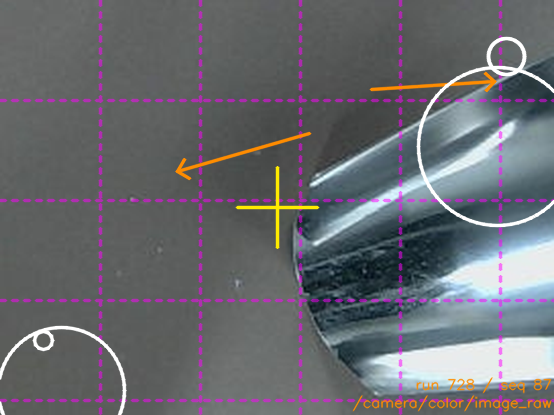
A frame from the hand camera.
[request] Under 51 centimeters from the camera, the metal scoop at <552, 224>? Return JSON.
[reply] {"result": true}
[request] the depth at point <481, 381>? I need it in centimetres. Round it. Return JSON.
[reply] {"result_cm": 29}
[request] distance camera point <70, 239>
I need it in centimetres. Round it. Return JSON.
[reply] {"result_cm": 30}
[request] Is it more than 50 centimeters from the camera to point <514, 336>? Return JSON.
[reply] {"result": false}
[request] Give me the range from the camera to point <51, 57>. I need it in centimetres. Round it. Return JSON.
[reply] {"result_cm": 30}
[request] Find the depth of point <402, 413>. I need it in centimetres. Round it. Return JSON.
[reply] {"result_cm": 30}
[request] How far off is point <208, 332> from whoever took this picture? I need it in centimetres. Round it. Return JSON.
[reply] {"result_cm": 30}
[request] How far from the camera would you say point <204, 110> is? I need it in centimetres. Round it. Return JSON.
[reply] {"result_cm": 30}
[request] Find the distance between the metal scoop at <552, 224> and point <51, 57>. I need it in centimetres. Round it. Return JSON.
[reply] {"result_cm": 17}
